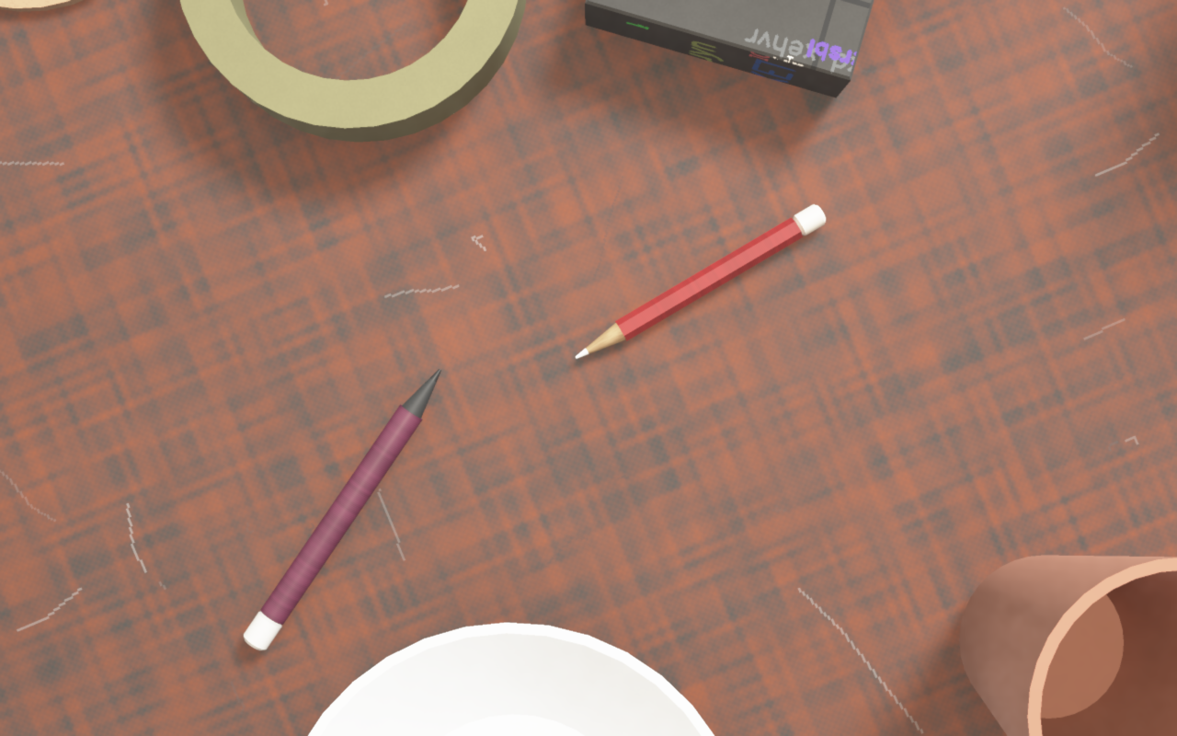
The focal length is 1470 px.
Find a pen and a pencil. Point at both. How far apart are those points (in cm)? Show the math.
Pen: pixel (338, 518), depth ≈ 44.6 cm
Pencil: pixel (709, 279), depth ≈ 45.0 cm
Difference across the image ≈ 13.5 cm
Depth difference = 45.0 − 44.6 = 0.4 cm
Distance = √(difference across the image² + depth difference²) = √(13.5² + 0.4²) = 13.5 cm
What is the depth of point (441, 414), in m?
0.455
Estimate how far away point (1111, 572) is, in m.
0.351
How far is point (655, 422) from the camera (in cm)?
45.5
